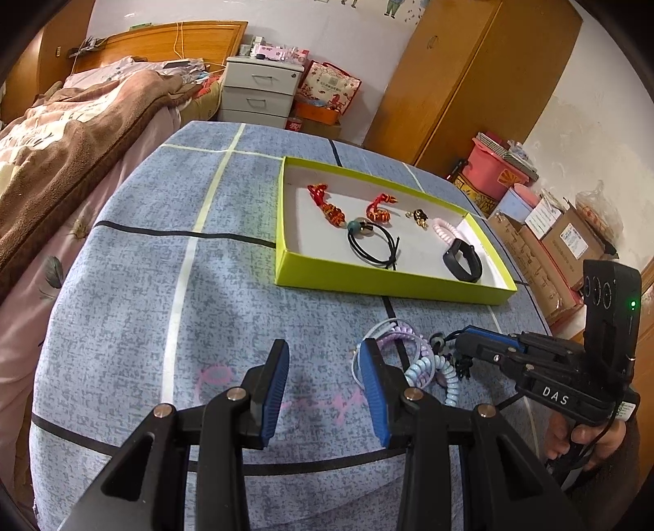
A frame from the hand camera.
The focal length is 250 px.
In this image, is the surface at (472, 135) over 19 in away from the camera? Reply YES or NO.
YES.
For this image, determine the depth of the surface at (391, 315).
192 mm, roughly.
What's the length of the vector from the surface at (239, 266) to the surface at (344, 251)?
approx 92 mm
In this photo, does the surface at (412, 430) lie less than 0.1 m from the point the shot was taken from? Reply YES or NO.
YES.
